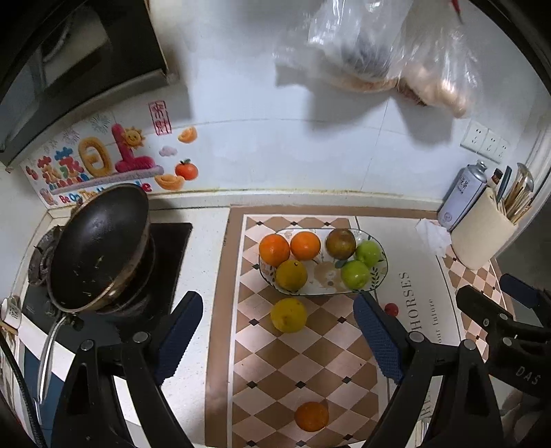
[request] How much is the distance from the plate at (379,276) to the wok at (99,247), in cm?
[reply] About 64.1cm, straight-line.
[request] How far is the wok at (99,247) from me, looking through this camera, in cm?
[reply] Depth: 37.0cm.
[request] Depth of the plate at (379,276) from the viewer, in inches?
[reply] Somewhere near 15.6in.
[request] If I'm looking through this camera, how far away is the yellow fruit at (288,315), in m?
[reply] Roughly 0.316m from the viewpoint.
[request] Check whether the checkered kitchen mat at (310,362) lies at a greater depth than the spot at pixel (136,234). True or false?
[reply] False
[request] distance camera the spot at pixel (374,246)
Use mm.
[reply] About 398mm from the camera.
